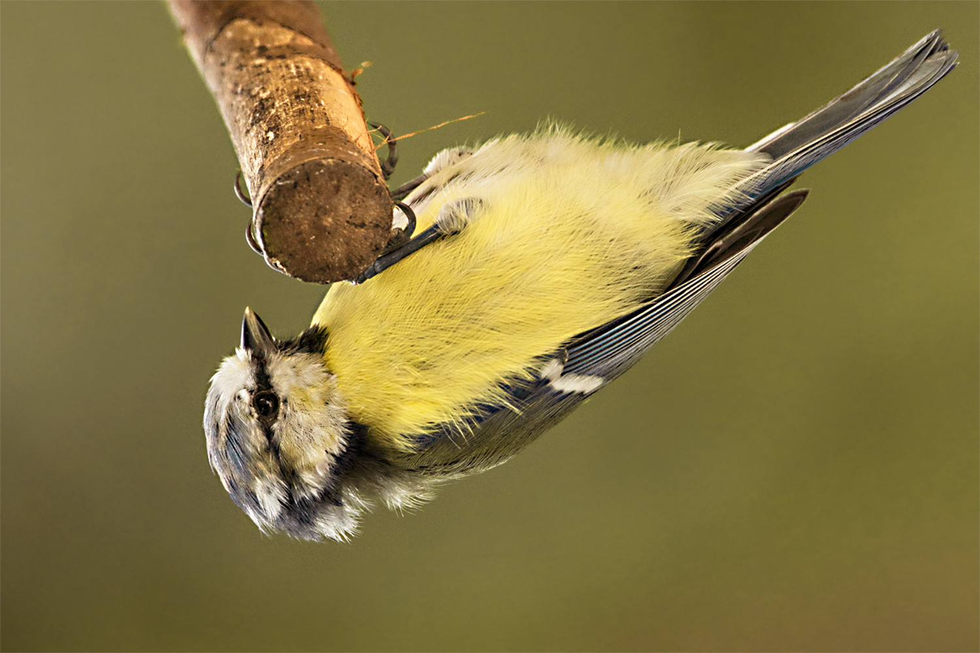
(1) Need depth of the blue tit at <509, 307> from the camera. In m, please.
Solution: Somewhere near 0.121 meters.
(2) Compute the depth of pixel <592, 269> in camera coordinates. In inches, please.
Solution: Around 4.9 inches.
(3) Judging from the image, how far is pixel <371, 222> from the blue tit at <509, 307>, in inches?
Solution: approx 1.1 inches
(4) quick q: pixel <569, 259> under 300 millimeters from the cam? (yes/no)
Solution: yes
